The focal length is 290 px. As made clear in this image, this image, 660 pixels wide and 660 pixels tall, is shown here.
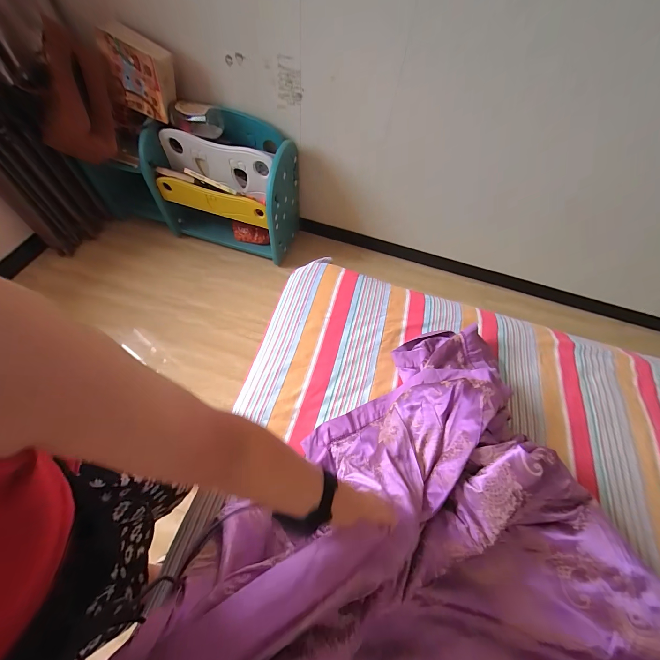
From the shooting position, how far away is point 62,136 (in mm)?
1301

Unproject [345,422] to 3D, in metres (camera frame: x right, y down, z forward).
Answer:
(0.046, 0.271, 0.853)

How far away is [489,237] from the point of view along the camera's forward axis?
1.60 metres

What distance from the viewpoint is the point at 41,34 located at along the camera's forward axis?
1.11m

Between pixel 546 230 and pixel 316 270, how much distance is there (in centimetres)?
129.4

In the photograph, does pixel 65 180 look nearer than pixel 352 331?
No

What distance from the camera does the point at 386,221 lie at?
5.379 feet

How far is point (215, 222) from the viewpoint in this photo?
5.334 ft

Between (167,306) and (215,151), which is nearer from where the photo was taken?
(215,151)

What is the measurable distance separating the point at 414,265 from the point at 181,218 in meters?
1.40

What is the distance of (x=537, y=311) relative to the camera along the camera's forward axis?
1772 millimetres

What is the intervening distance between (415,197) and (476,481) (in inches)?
50.65

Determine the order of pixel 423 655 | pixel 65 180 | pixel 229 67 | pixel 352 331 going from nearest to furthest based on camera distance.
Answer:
pixel 423 655 → pixel 352 331 → pixel 229 67 → pixel 65 180

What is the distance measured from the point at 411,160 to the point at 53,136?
5.273ft

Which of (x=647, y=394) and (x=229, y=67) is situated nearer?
(x=647, y=394)

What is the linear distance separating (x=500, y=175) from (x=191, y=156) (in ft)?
4.78

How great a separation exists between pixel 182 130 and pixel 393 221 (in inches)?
44.00

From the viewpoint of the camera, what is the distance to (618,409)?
96.3cm

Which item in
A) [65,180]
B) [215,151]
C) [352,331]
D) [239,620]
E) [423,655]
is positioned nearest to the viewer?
[239,620]

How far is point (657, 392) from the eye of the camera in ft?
3.35

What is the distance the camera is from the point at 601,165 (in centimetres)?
130.2

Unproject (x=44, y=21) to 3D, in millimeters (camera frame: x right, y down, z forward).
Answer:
(-1090, -1180, 1095)

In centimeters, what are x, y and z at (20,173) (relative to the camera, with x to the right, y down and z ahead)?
(-140.8, -71.6, 130.5)
